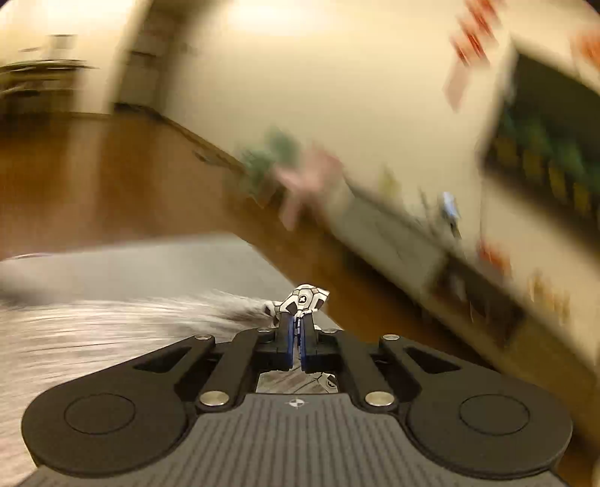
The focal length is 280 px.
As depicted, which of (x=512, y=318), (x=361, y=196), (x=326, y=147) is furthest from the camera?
(x=326, y=147)

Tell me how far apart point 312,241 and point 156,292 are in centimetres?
163.2

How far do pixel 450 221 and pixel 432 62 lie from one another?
1.114 m

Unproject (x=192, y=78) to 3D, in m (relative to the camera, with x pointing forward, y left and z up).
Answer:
(3.158, 1.522, 2.451)

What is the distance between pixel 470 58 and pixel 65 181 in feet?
9.379

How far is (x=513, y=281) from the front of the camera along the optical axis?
1.191m

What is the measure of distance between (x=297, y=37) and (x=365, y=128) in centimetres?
123.1

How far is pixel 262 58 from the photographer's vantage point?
2.337 m

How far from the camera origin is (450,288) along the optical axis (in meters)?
1.400

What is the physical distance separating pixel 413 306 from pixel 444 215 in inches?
23.11

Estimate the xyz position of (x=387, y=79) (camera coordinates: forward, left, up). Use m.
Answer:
(1.646, -0.621, 1.235)

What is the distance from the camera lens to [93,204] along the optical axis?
4.409 feet

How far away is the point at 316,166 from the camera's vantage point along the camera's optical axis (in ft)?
7.078

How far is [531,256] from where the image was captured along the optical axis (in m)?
1.217

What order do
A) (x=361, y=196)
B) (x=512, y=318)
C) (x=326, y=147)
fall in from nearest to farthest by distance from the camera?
(x=512, y=318)
(x=361, y=196)
(x=326, y=147)

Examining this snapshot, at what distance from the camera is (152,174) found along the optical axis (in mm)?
1979

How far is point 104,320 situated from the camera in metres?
0.242

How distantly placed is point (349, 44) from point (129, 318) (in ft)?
7.776

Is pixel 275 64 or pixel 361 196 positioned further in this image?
pixel 275 64

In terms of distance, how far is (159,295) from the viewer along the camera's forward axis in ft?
1.041

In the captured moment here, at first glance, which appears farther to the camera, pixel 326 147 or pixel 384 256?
pixel 326 147

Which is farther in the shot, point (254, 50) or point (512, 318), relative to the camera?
point (254, 50)

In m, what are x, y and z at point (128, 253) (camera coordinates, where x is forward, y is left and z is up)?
(0.353, 0.251, -0.001)
